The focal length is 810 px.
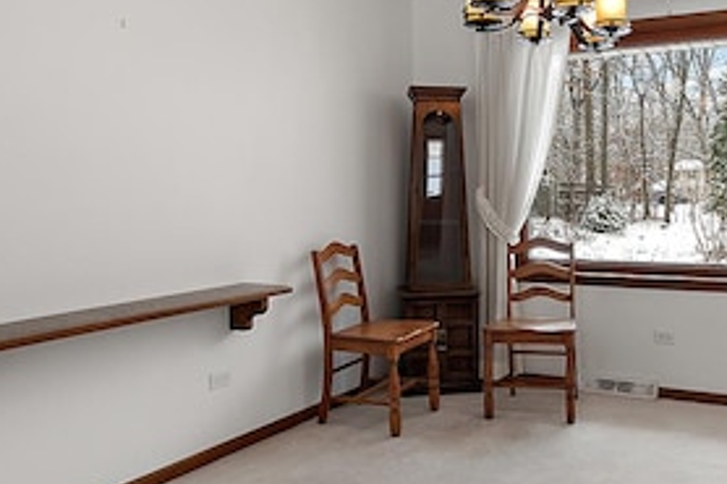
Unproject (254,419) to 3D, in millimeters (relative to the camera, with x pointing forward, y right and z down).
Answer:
(4343, -514, 891)

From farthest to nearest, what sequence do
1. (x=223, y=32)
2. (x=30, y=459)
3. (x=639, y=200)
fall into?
(x=639, y=200), (x=223, y=32), (x=30, y=459)

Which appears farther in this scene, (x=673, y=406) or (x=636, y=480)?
(x=673, y=406)

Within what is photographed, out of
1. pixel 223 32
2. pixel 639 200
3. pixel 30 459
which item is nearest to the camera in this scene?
pixel 30 459

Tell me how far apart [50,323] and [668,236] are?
11.1ft

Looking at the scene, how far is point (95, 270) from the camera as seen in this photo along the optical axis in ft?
11.6

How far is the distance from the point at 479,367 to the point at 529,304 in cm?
51

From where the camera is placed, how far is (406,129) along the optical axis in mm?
5457

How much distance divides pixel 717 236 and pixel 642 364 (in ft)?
2.95

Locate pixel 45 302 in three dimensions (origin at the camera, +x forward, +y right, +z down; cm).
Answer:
(335, -116, 22)

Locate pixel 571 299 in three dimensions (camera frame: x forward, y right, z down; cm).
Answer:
(466, 123, 34)

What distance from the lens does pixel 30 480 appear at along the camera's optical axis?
10.9ft

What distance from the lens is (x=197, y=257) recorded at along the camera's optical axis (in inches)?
158

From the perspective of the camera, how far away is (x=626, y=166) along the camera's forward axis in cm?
491

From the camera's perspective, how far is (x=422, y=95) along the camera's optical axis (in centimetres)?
507

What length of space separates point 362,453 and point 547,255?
1.88 m

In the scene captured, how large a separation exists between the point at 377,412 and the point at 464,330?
752mm

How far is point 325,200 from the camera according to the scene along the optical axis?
4.78 meters

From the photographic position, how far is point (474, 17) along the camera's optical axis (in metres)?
2.82

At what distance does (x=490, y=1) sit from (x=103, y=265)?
6.29 feet

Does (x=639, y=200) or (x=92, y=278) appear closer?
(x=92, y=278)

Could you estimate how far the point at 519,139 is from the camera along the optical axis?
16.4 ft

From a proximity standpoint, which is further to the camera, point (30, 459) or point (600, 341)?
point (600, 341)
